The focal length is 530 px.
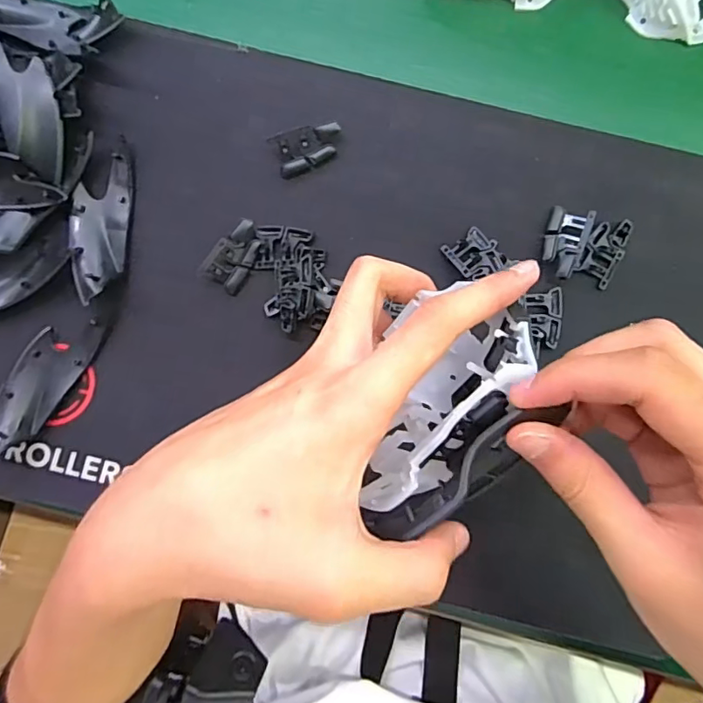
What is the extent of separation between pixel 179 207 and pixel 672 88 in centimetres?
33.9

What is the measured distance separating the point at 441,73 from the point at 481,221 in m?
0.107

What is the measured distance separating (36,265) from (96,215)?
0.044 meters

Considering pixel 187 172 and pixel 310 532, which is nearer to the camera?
pixel 310 532

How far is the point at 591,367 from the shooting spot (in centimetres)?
17.7

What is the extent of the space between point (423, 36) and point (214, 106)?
14.8 cm

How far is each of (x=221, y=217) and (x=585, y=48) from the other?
271 millimetres

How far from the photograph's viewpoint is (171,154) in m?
0.330

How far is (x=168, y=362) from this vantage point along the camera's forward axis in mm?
336

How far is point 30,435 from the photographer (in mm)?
340

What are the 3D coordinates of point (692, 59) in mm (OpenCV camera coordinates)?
(235, -200, 317)

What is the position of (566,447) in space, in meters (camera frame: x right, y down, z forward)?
(0.078, 0.033, 0.193)

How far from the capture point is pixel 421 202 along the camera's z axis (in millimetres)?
319

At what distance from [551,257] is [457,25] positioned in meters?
0.175

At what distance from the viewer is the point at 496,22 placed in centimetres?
32.5

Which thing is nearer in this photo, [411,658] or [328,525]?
[328,525]

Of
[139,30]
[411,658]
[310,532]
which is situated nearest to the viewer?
[310,532]

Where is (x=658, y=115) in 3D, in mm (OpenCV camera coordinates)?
(209, -160, 322)

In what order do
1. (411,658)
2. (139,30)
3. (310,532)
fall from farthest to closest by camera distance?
(411,658) → (139,30) → (310,532)

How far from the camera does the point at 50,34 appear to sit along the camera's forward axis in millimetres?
320

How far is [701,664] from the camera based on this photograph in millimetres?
186

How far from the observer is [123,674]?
0.248m

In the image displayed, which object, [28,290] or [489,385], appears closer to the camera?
[489,385]
